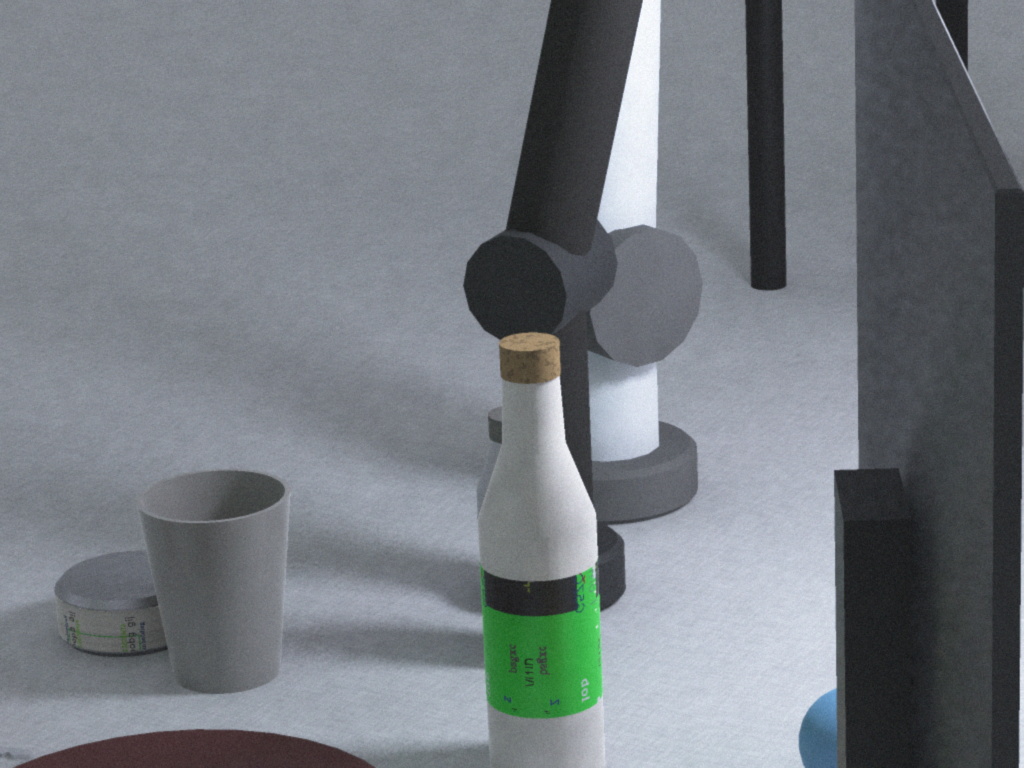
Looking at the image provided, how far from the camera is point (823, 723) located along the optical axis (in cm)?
152.0

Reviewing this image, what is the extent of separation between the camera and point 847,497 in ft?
3.80

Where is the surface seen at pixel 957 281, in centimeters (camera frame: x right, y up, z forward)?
(13.8, 3.2, 94.8)

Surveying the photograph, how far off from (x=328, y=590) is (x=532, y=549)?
336mm

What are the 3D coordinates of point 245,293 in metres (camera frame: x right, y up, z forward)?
(-0.212, 0.072, 2.438)

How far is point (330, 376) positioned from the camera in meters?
2.23

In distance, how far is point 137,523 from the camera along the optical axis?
1.96m

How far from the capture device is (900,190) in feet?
3.80

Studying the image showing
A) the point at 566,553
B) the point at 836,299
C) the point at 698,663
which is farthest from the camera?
the point at 836,299

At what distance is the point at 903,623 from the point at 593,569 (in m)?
0.41

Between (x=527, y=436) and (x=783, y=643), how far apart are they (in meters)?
0.28

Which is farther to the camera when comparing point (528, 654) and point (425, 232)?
point (425, 232)

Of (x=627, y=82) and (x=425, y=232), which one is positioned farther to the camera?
(x=425, y=232)

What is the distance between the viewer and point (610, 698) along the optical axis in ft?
5.48

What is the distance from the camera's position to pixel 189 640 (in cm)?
168.9

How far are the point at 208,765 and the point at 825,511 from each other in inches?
19.98

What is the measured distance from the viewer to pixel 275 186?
2755 mm
